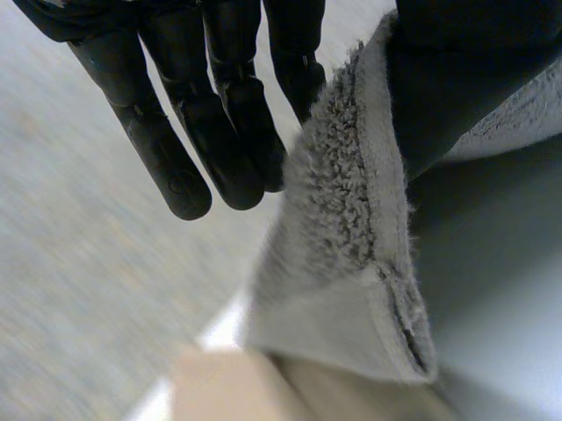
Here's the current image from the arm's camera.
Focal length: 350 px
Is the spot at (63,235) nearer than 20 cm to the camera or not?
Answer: no
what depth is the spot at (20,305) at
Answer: Its depth is about 47.2 cm.
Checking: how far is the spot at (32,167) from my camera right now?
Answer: That's 48.3 cm.
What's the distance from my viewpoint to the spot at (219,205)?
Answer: Roughly 57.0 cm.
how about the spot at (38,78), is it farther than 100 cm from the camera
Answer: no
